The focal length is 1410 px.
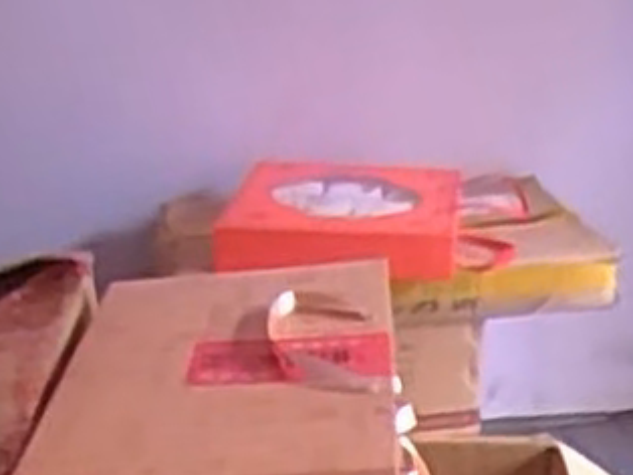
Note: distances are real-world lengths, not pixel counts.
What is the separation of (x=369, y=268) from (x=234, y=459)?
51.2 centimetres

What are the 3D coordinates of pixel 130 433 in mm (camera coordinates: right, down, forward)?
(-161, 169, 1204)

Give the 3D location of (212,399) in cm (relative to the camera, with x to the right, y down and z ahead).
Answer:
(-9.5, 14.8, 127.9)

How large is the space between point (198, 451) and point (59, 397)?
0.683 ft

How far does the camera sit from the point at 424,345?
2.259 m

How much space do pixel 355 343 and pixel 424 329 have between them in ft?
2.808

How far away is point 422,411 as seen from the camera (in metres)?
2.308

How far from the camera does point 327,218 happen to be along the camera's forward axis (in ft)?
7.518

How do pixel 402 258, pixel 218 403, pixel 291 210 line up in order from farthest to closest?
pixel 291 210
pixel 402 258
pixel 218 403

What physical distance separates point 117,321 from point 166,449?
34.5 centimetres

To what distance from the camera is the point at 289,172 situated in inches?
97.04

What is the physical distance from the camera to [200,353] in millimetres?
1380

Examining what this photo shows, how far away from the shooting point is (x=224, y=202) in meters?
2.403

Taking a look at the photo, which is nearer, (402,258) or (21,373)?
(21,373)

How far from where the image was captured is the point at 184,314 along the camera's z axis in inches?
58.06

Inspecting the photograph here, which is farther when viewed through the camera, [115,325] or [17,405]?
[115,325]

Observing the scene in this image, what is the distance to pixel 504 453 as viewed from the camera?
1.799 metres

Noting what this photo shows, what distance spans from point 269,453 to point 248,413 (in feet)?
0.309

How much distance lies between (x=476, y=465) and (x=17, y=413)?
726mm

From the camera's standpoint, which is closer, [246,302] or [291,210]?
[246,302]

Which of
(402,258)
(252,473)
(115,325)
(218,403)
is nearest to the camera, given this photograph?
(252,473)

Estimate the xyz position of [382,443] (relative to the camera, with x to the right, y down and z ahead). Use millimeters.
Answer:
(53, 167, 1136)

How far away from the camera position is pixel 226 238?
2.208 m
